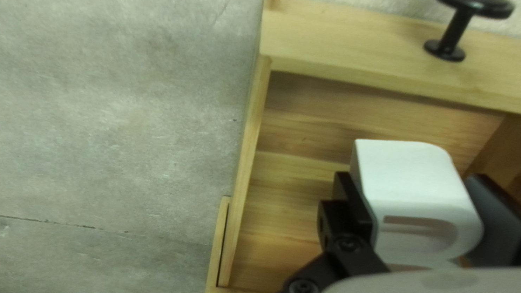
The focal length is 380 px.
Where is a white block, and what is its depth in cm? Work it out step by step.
Position in the image: (408, 171)
Endpoints: (398, 140), (435, 261)
Span in pixels = sqrt((435 - 398)^2 + (261 - 140)^2) = 127 px
Real span ≈ 5.8 cm
Depth = focal length * real span / span in pixels = 380 * 5.8 / 127 = 17.4 cm
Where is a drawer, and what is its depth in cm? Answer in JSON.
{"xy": [351, 45], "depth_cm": 14.8}
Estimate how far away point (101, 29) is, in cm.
20.2
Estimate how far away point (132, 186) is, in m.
0.29
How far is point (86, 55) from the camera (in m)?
0.21
